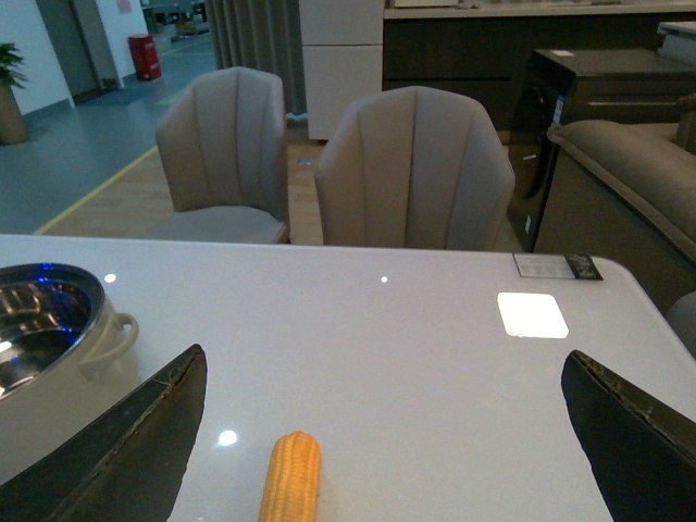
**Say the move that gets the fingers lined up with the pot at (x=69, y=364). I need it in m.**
0.260 m left, 0.201 m down

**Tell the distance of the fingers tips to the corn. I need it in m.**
0.318 m

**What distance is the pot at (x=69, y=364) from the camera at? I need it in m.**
0.386 m

